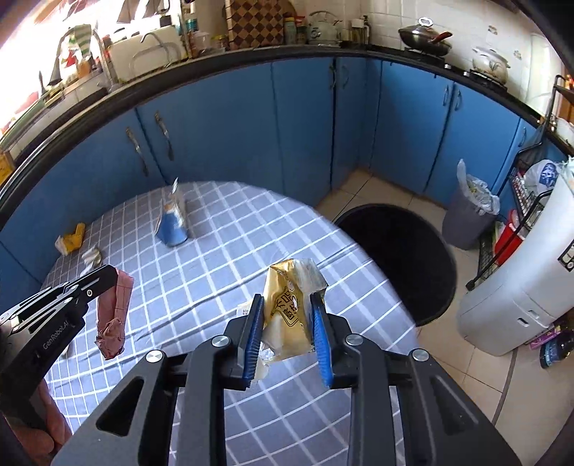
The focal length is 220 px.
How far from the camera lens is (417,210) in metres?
1.093

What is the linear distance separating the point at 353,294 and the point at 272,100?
57.5 centimetres

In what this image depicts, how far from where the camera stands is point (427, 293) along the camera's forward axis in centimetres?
34.5

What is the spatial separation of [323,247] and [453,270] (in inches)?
9.10

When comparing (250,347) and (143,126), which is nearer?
(250,347)

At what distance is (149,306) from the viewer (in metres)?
0.193

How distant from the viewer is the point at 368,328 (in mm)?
170

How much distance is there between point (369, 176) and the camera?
1301 millimetres

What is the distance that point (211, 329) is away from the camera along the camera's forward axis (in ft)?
0.585

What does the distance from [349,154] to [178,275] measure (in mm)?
1163

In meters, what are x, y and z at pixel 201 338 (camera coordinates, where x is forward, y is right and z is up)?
(0.172, -0.076, -0.085)

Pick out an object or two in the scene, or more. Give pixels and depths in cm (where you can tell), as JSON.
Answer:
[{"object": "black round stool", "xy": [401, 258], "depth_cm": 41.7}, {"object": "checked tablecloth", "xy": [215, 258], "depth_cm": 22.7}, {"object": "grey lined bin", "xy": [466, 218], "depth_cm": 77.9}, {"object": "white bin", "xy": [520, 297]}]

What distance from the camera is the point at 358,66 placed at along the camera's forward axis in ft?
2.420

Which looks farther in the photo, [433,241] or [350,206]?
[350,206]

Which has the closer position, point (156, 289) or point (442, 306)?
point (156, 289)

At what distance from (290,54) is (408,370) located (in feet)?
2.382

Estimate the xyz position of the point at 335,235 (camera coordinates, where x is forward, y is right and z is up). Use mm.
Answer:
(235, 52, 8)

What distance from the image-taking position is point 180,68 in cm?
29.4
